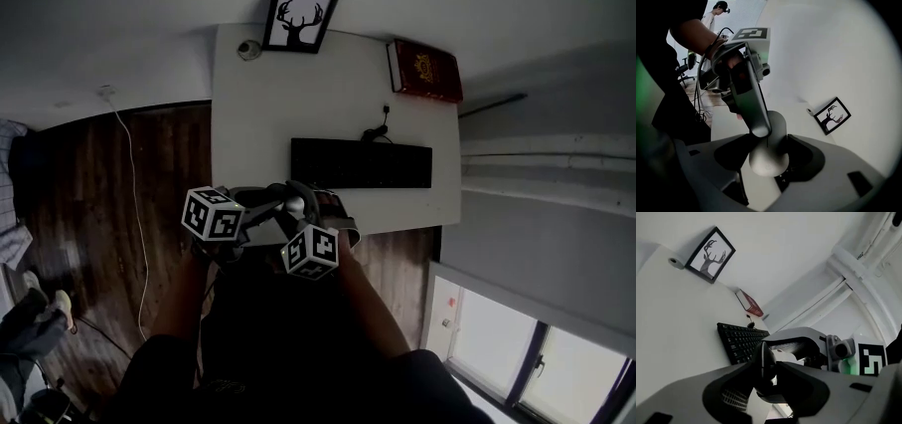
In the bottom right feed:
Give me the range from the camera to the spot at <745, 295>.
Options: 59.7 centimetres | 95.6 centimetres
59.7 centimetres
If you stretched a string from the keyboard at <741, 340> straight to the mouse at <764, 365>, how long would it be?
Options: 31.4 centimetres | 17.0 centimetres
17.0 centimetres
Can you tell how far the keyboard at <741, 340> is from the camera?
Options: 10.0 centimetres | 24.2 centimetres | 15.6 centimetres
24.2 centimetres
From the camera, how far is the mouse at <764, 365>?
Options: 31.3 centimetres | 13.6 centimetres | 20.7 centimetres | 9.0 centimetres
9.0 centimetres
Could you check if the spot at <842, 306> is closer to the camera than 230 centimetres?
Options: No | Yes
Yes
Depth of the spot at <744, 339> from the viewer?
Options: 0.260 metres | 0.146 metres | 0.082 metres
0.260 metres
